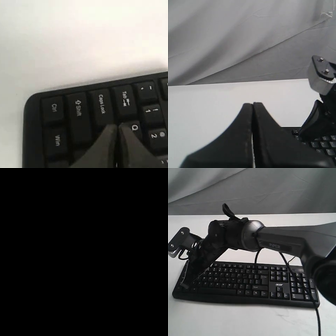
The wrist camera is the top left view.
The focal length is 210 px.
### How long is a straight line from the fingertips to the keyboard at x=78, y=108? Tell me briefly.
2.3 inches.

